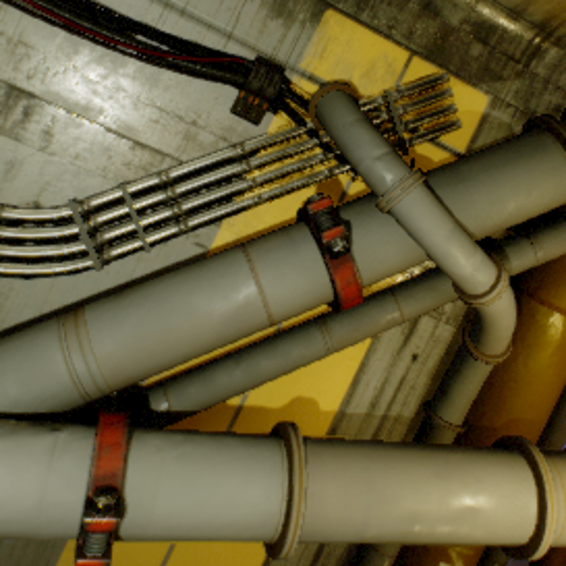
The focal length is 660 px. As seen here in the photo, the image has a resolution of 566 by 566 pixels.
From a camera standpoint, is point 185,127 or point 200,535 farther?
point 185,127

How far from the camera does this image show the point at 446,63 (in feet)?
13.8

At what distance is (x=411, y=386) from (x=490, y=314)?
113 centimetres

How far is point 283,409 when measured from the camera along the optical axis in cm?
477

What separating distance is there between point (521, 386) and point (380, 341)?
1053 mm

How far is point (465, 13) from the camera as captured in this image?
409 centimetres

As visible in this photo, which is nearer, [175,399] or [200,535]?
[200,535]

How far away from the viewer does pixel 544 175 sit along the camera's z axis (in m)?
3.80

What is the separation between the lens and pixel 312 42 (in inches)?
157

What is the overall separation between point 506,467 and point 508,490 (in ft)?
0.41

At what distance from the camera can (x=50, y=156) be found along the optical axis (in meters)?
3.93

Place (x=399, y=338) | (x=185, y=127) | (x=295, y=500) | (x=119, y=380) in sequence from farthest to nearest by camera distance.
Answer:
(x=399, y=338), (x=185, y=127), (x=119, y=380), (x=295, y=500)

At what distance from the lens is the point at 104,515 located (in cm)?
314

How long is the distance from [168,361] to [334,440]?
3.26ft

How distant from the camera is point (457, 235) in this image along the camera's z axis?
359cm

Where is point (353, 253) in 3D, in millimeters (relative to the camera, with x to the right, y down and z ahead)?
(400, -182, 3714)

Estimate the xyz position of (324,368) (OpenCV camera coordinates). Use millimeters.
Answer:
(299, 539, 4740)

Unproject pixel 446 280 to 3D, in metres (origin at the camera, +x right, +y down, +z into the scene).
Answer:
(1.06, -0.04, 4.29)

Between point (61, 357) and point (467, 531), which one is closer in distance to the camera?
point (61, 357)

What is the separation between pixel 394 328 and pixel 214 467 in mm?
1775

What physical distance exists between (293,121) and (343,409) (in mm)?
2059

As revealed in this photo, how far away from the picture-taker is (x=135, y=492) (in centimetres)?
337

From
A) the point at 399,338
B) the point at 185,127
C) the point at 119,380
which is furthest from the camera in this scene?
the point at 399,338
